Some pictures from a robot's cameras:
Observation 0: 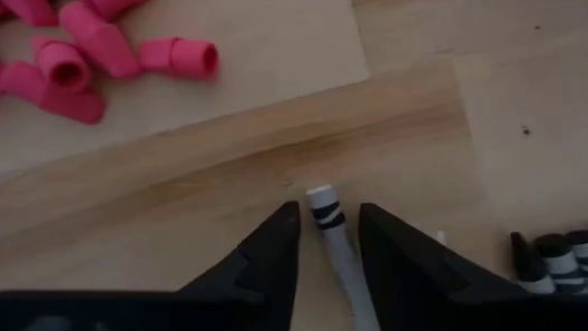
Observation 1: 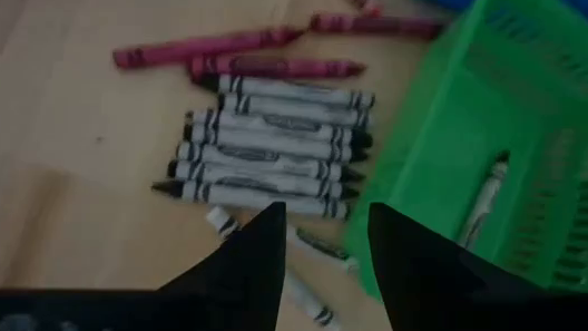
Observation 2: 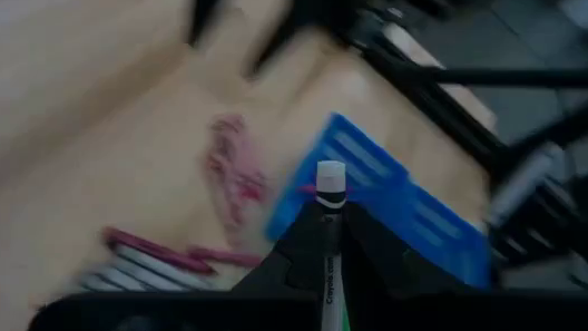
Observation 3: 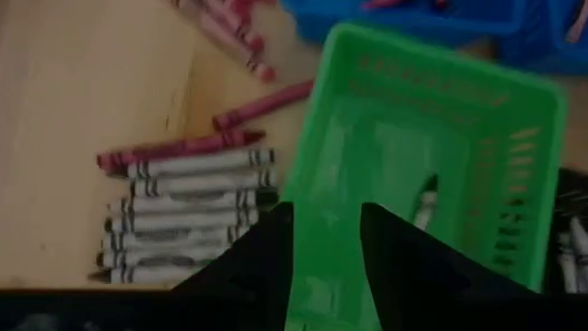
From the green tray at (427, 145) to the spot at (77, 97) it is 202 mm.
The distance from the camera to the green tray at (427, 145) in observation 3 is 207 mm.
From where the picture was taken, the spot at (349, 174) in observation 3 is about 203 mm away.
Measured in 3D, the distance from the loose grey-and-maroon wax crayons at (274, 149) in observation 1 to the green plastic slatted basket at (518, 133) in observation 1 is 150 mm.
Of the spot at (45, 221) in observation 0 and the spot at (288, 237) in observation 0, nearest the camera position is the spot at (288, 237) in observation 0.
